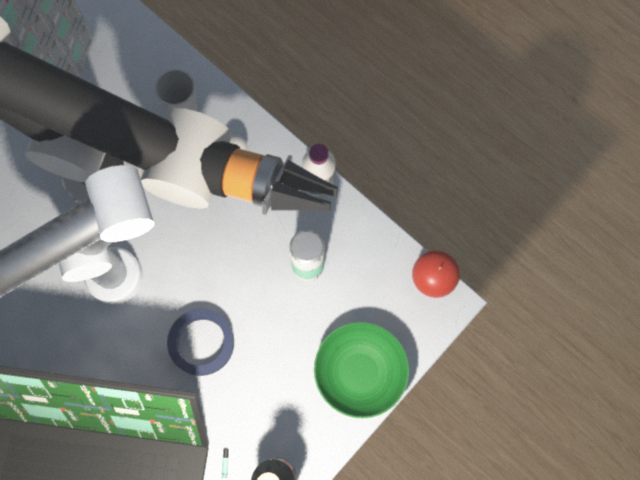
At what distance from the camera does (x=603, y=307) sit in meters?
2.19

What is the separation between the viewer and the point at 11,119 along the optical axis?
3.352 ft

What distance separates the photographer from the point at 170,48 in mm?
1365

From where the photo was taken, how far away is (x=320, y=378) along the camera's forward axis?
118.2 cm

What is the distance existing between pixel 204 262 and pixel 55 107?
380 millimetres

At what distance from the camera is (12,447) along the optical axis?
117.0 cm

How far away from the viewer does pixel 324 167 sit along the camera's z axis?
46.48 inches

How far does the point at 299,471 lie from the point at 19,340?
498 mm

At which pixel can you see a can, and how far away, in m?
(307, 255), 1.126 m

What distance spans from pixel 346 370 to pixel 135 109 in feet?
1.70

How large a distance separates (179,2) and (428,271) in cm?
163.1

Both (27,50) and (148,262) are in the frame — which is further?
(148,262)

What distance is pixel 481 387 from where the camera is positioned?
2.13 metres

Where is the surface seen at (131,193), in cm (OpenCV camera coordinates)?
(-23.4, -5.8, 93.9)

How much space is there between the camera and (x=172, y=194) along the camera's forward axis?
1102mm

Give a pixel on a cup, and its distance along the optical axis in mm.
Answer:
[176, 90], 1306 mm

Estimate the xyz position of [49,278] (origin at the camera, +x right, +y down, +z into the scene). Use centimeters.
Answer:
(-44.8, 6.4, 125.3)

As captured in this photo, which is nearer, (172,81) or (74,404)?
(74,404)
